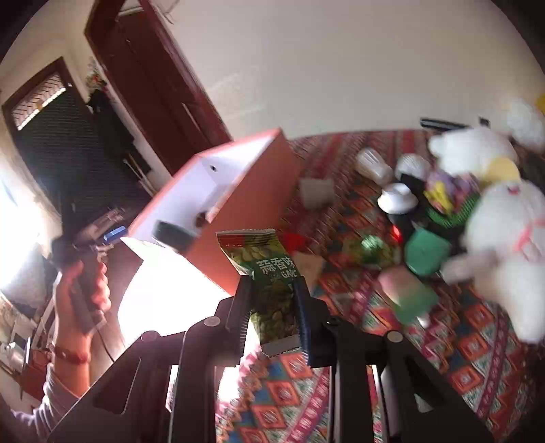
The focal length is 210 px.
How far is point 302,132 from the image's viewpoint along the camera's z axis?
2.533 ft

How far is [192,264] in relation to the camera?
0.773ft

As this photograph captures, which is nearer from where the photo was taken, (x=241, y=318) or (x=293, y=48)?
(x=241, y=318)

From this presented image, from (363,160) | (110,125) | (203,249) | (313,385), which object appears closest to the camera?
(313,385)

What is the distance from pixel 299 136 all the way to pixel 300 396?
2.729ft

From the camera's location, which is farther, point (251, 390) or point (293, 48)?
point (293, 48)

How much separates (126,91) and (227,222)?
165.4 cm

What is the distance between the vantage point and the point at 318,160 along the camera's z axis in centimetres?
50.2

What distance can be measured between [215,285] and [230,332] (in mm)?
212

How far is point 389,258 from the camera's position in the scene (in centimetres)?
24.5

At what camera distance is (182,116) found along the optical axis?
148.0 cm

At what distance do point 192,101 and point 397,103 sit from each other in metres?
1.638

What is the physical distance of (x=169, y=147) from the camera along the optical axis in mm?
1482

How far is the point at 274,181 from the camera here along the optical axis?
0.387 m

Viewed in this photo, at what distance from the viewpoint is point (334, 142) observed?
54.6cm

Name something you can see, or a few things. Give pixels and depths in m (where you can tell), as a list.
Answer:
- green case (426,252): 0.204 m
- patterned cloth (477,344)
- snack packet (273,273): 0.123 m

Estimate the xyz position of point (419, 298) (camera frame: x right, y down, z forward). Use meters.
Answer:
(0.165, 0.080, 0.181)

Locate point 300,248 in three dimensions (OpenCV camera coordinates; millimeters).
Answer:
(46, 34, 330)
